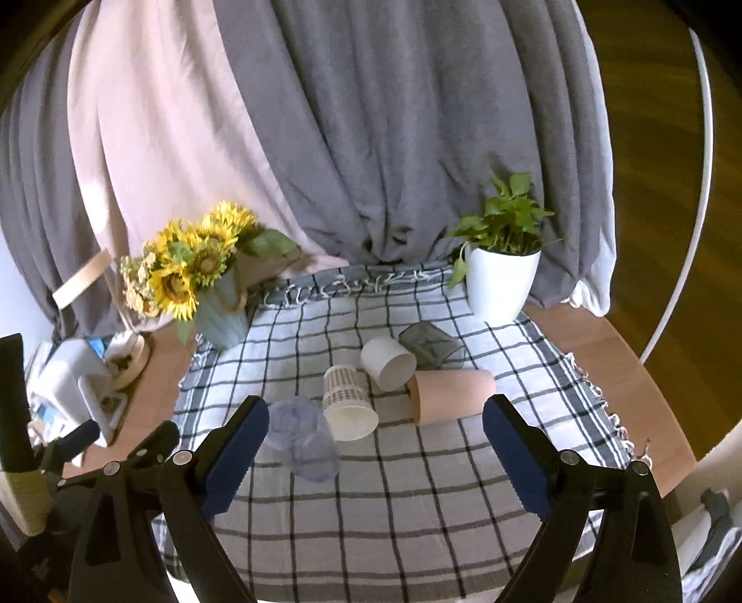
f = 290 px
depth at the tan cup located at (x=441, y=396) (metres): 0.334
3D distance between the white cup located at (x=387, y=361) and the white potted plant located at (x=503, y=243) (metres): 0.292
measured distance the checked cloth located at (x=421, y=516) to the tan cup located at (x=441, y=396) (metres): 0.149
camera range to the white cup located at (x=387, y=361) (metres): 0.388
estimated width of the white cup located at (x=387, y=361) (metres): 0.063
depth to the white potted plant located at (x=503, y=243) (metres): 0.458
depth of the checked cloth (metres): 0.271
